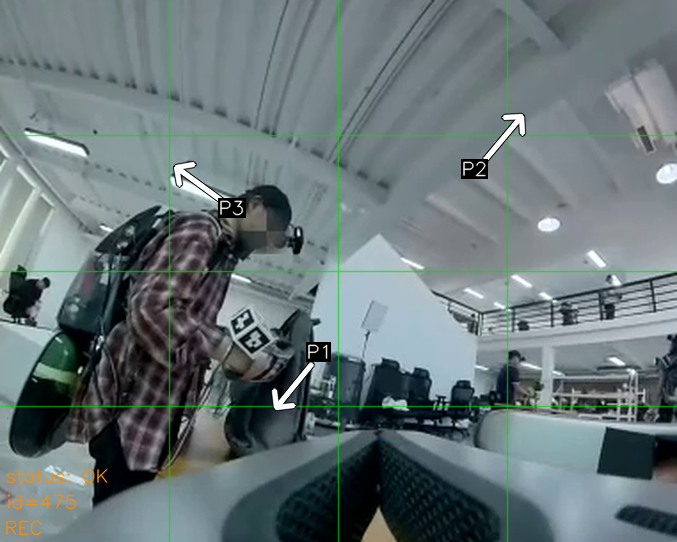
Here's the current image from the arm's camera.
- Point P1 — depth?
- Its depth is about 0.7 m.
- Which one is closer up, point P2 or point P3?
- The nearer one is point P2.
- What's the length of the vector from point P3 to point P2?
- 3.7 m or so.
